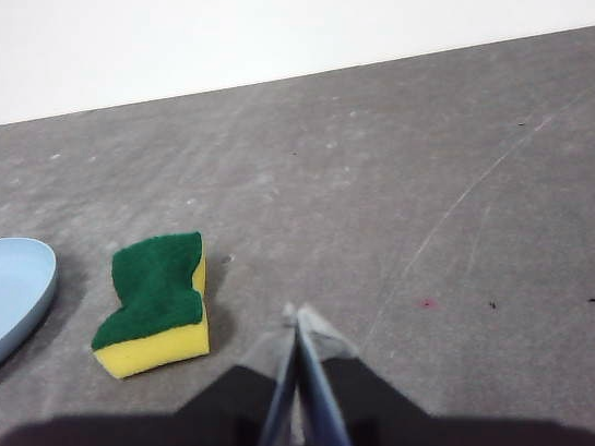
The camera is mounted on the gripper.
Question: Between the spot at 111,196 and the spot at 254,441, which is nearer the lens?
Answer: spot at 254,441

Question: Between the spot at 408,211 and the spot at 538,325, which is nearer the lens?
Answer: spot at 538,325

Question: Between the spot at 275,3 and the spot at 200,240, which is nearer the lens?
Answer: spot at 200,240

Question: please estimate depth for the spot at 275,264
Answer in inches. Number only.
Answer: 14.5

